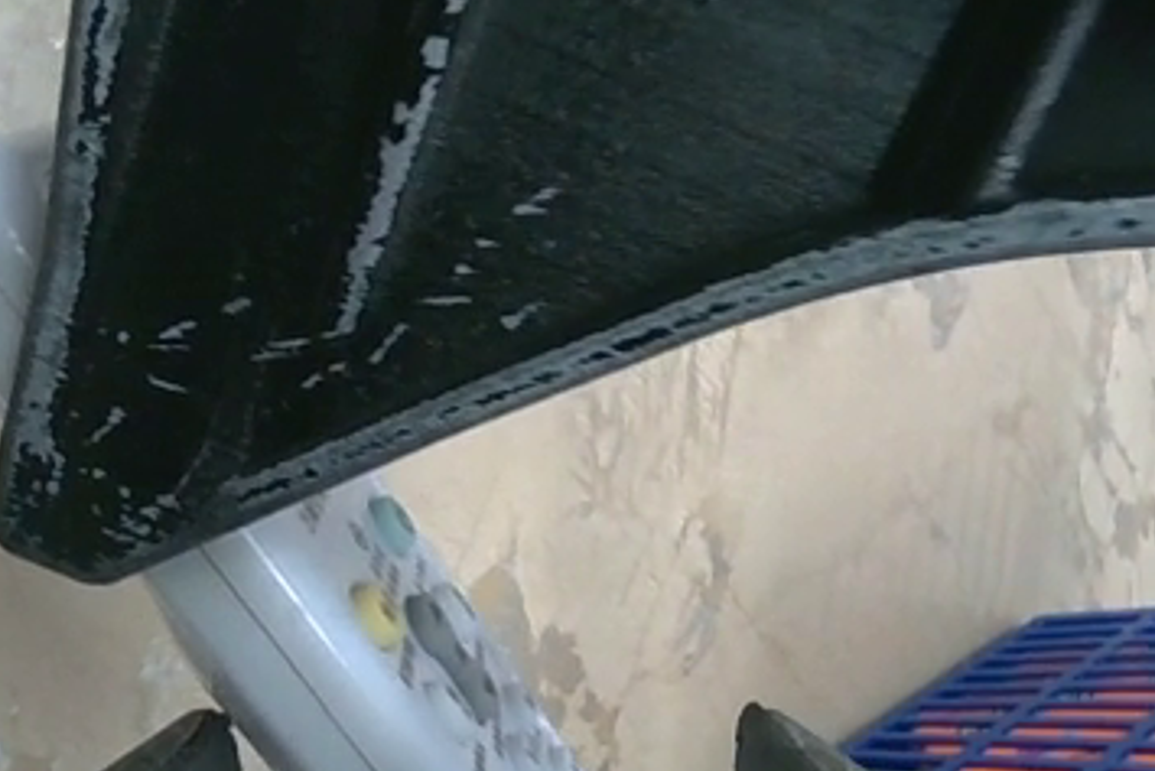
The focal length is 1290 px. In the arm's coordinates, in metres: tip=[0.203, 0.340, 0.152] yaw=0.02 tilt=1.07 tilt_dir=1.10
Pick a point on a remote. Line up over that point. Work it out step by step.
Remote: pixel (323, 622)
Going straight down, the gripper lands at: (485, 733)
Error right in the image ~ -0.029 m
Error up in the image ~ 0.014 m
Image right, in the arm's axes = (cos(yaw), sin(yaw)) = (cos(0.02), sin(0.02)) = (1.000, 0.020)
Image up, in the arm's axes = (-sin(yaw), cos(yaw)) = (-0.020, 1.000)
Move = error right * image right + error up * image up = -0.029 * (1.000, 0.020) + 0.014 * (-0.020, 1.000) = (-0.029, 0.013) m
Goal = tip + move = (0.203, 0.340) + (-0.029, 0.013) = (0.174, 0.353) m
Length of the move = sqrt((-0.029)**2 + 0.013**2) = 0.032 m
Lined up before the move (within 0.02 m)? 0.032 >= 0.02, so no
